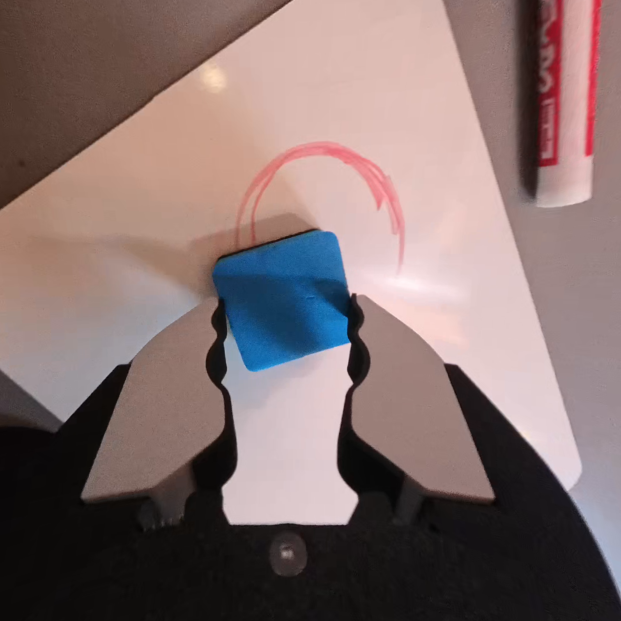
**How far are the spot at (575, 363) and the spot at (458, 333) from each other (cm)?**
8.2 centimeters.

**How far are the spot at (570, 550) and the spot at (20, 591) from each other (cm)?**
8.5 centimeters.

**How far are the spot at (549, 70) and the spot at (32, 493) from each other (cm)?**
20.6 centimeters.

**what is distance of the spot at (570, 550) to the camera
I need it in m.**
0.055 meters.

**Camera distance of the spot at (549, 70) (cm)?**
13.7 centimeters.

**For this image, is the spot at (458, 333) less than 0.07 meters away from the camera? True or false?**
False.

